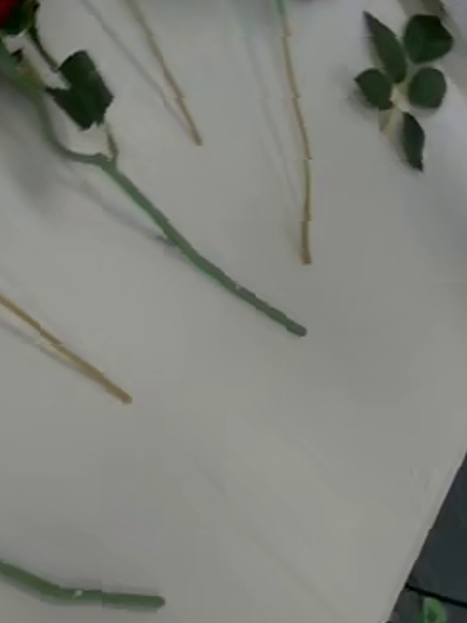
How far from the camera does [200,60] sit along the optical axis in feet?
1.611

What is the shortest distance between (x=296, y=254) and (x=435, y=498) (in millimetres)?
196

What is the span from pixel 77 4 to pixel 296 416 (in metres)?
0.270

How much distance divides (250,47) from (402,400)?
258mm

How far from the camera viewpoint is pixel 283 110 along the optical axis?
52.7 cm

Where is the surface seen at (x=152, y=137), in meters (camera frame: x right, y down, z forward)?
(-0.047, -0.100, 0.452)

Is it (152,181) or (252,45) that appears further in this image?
(252,45)

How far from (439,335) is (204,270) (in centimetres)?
21.2

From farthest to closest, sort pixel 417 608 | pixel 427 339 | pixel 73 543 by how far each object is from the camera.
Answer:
pixel 417 608, pixel 427 339, pixel 73 543

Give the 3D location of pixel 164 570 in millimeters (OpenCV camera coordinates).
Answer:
(-36, 136, 382)

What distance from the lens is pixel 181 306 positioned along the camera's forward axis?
43.3cm

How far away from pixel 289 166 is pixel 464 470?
1409mm

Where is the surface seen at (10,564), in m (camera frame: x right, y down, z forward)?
(-0.104, 0.118, 0.335)

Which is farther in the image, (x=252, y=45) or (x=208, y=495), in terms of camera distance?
(x=252, y=45)

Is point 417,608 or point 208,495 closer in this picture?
point 208,495

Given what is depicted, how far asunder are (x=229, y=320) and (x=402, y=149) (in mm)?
231

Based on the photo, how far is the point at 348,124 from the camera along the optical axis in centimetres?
56.5

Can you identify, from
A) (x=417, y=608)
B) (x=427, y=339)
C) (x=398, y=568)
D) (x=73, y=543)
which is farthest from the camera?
(x=417, y=608)

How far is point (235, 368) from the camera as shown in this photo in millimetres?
445

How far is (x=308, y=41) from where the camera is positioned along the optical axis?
0.561 m

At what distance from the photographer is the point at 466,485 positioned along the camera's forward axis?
1742 millimetres

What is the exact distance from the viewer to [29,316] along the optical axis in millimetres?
375

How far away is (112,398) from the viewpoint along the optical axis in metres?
0.391
